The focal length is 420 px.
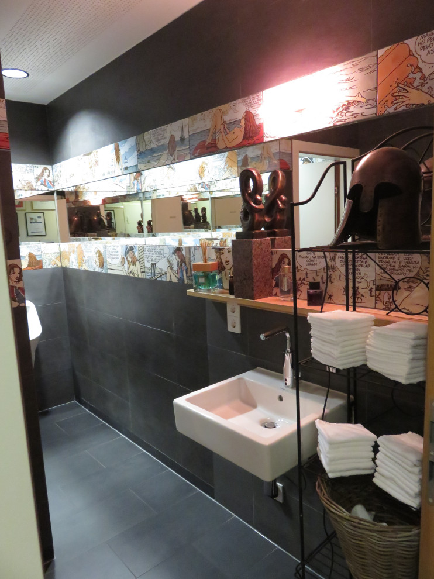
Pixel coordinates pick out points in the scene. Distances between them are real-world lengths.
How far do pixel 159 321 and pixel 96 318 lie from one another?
3.13 feet

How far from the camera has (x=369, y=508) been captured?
1412mm

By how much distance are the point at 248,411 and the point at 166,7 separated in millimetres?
2103

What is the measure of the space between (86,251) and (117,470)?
1.73m

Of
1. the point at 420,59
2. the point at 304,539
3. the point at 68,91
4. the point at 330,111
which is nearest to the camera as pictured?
the point at 420,59

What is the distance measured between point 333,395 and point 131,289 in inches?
68.1

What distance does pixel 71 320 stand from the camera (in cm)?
393

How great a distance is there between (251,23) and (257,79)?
24 centimetres

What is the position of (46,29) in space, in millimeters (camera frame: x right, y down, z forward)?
(-980, -1494, 2436)

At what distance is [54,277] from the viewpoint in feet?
12.9

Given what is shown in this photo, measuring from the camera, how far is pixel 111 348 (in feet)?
11.1

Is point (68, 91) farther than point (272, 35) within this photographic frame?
Yes

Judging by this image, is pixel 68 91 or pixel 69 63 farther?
pixel 68 91

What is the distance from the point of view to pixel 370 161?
1.12 metres

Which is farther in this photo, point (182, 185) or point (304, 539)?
point (182, 185)

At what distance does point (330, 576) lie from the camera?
1812 mm

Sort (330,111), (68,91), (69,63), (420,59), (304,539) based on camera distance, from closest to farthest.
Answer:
(420,59)
(330,111)
(304,539)
(69,63)
(68,91)

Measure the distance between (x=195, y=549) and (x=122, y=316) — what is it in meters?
1.62

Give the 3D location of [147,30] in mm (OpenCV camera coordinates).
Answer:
(-403, -1510, 2467)

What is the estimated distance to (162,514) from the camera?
2436 millimetres

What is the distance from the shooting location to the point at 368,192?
1.12 m

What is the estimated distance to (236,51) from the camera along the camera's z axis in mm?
2041

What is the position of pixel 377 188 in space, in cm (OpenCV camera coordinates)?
(42, -27, 111)
